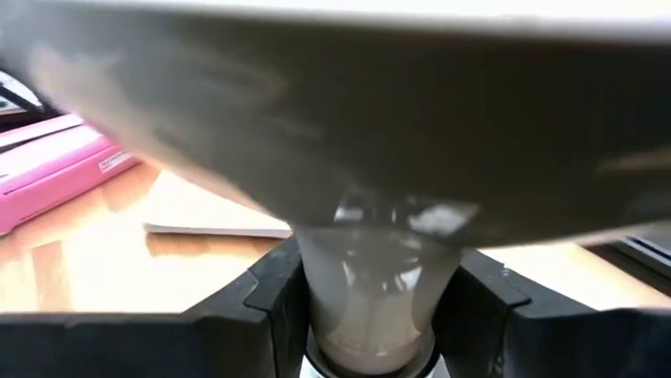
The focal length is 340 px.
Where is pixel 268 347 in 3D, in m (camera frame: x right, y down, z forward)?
(-0.011, 0.028, 0.059)

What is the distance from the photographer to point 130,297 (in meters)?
0.177

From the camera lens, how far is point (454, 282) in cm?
7.8

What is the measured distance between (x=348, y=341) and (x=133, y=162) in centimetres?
26.3

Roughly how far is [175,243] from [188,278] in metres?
0.032

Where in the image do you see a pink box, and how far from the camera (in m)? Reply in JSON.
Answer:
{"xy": [52, 169], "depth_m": 0.225}

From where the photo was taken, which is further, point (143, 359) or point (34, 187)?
point (34, 187)

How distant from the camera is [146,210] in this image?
8.94 inches

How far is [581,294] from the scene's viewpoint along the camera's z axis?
0.211 meters

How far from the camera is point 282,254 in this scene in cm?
8.3

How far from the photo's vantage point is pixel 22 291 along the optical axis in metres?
0.173

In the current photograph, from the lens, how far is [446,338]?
8.6 centimetres

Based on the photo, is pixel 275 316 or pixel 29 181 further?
pixel 29 181

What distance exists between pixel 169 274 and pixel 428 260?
0.174 m

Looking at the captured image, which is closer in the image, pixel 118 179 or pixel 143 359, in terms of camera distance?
pixel 143 359

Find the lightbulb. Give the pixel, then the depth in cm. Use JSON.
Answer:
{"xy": [369, 289], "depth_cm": 6.5}

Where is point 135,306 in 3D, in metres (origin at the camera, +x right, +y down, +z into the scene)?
(-0.102, 0.061, 0.173)

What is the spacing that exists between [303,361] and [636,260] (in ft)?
0.882

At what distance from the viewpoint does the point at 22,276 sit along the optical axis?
0.181 metres
